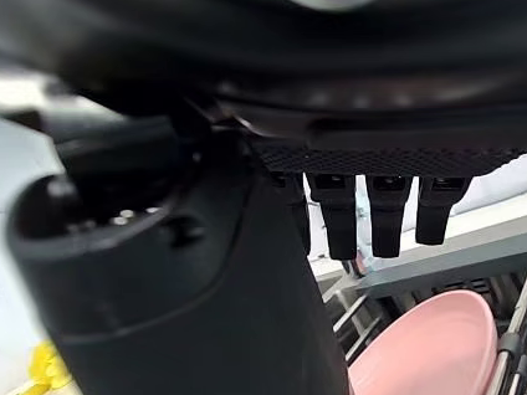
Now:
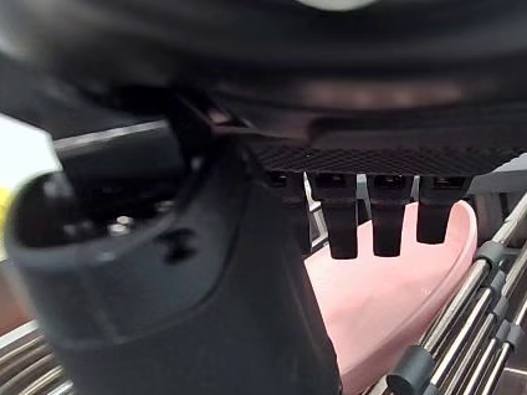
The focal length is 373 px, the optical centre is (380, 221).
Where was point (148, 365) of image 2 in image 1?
on the gripper
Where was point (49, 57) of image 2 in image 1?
on the gripper
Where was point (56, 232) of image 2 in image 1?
on the gripper
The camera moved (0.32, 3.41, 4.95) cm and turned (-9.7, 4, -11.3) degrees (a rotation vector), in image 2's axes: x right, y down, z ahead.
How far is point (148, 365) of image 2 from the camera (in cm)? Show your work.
Same point in image 1: it moves with the camera, so can't triangulate
Depth ≈ 5.0 cm
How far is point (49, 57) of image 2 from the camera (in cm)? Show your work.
Same point in image 1: it moves with the camera, so can't triangulate
Depth ≈ 4.6 cm
